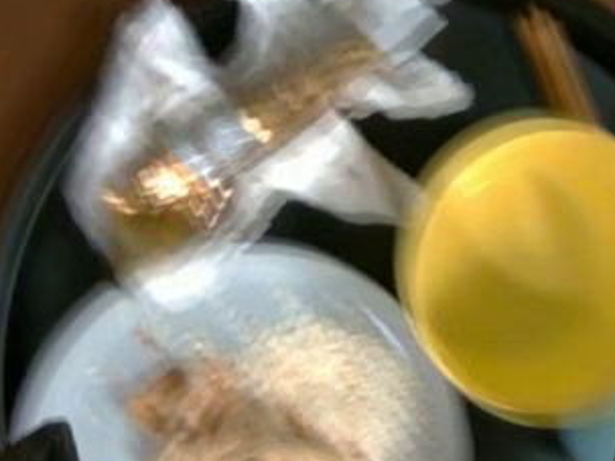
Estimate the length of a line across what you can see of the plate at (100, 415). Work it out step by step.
Actual size: about 19.3 cm
Opposite edges: (17, 415), (463, 415)
Apparent size = 463 - 17 = 446 px
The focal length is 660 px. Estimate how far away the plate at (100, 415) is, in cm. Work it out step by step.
Depth = focal length * actual size / apparent size = 660 * 19.3 / 446 = 28.6 cm
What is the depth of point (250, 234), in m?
0.291
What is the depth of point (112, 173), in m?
0.261
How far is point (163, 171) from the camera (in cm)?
25.5
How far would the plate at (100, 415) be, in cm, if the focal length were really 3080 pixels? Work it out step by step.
Depth = focal length * actual size / apparent size = 3080 * 19.3 / 446 = 133.3 cm
